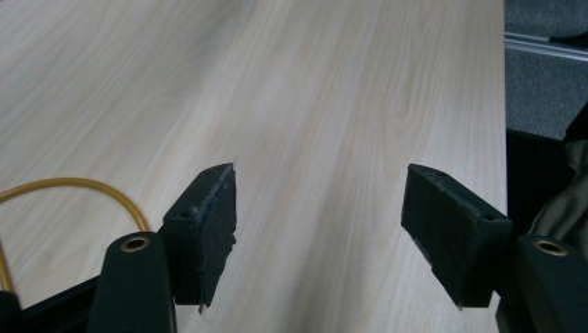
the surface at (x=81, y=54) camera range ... 10.4 inches
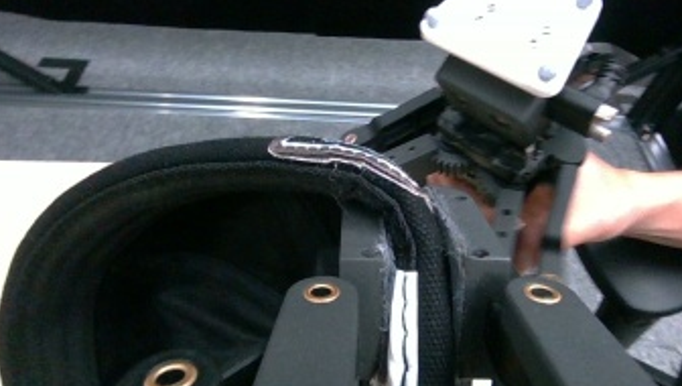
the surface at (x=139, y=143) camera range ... 49.8 inches
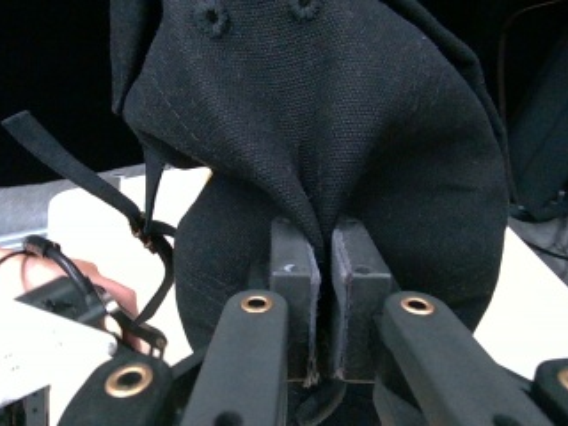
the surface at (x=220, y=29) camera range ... 3.2 inches
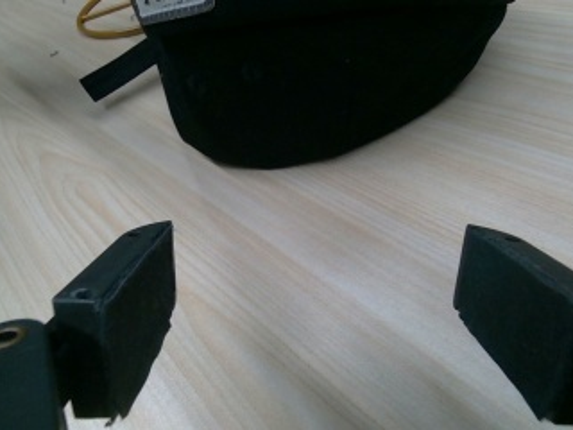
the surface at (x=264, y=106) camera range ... 6.5 inches
